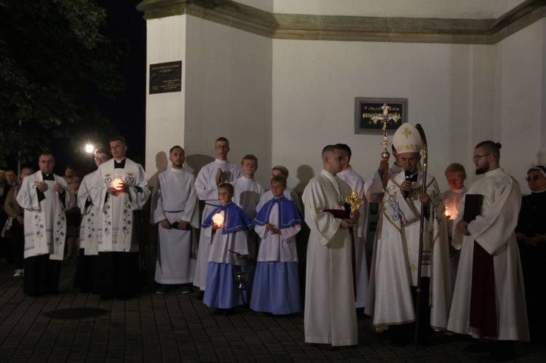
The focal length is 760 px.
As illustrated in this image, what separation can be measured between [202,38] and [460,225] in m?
5.54

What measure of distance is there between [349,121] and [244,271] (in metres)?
4.06

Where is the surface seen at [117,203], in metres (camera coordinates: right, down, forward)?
(-2.21, 0.31, 10.85)

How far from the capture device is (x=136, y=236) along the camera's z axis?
1094 cm

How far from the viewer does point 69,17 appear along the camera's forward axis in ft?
68.4

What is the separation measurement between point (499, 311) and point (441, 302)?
0.68 meters

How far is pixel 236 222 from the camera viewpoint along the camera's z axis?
10.0 meters

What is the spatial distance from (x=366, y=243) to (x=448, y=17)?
440 centimetres

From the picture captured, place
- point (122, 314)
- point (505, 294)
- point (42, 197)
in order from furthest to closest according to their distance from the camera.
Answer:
point (42, 197) > point (122, 314) > point (505, 294)

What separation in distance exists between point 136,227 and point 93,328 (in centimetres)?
246

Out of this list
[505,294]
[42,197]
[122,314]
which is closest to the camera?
[505,294]

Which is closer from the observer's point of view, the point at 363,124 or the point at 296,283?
the point at 296,283

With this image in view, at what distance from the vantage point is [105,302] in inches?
410

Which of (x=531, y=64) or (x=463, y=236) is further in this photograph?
(x=531, y=64)

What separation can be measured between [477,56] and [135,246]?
6.60m

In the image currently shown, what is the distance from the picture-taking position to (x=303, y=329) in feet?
28.9

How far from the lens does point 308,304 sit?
7.89 m

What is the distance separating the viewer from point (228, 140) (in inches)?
478

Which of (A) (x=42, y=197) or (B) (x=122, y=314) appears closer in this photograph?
(B) (x=122, y=314)

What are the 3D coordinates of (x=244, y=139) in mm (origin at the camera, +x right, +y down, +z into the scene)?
(-469, -689, 12430)

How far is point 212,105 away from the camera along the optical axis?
11.9 m

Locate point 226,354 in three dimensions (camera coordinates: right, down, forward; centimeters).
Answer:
(-46, 171, 752)

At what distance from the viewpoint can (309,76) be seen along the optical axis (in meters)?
13.0
